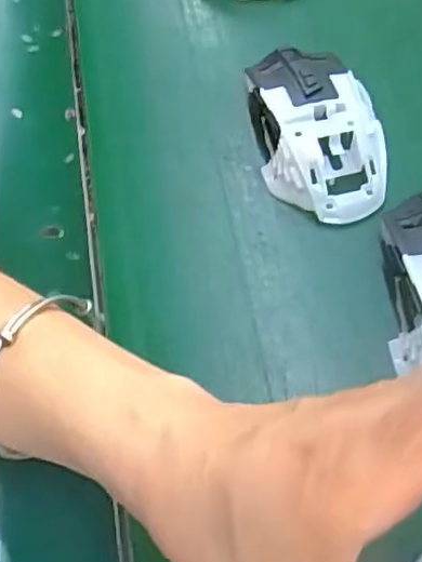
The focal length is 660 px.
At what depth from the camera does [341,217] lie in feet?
1.11

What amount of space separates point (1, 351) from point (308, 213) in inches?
6.65

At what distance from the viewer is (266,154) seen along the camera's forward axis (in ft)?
1.20

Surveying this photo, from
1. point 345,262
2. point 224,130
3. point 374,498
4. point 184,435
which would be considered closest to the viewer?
point 374,498

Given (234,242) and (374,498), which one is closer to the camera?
(374,498)

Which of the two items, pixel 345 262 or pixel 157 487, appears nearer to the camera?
pixel 157 487

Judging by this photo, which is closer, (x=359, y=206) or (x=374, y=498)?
(x=374, y=498)

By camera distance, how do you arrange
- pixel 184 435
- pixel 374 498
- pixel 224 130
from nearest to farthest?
pixel 374 498 → pixel 184 435 → pixel 224 130

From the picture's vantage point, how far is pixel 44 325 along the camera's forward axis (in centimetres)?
26.6

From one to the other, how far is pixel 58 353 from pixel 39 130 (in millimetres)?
180

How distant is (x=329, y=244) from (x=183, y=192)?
0.289 ft

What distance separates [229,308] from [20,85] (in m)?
0.19

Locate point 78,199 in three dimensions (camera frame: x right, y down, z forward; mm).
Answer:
(-70, -44, 355)

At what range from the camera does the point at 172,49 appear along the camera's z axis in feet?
1.34

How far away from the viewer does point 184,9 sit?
0.42 m

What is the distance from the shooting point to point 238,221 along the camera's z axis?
345mm

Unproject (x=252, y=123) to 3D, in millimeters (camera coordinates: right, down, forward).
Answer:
(24, -91, 370)

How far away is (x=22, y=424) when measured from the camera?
0.823ft

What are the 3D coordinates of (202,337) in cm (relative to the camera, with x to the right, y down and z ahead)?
(-0.4, 2.8, 33.3)

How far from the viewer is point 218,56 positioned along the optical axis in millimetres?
392

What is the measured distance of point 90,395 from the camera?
0.756 feet

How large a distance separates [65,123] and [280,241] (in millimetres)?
145

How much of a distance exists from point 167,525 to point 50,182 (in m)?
0.22
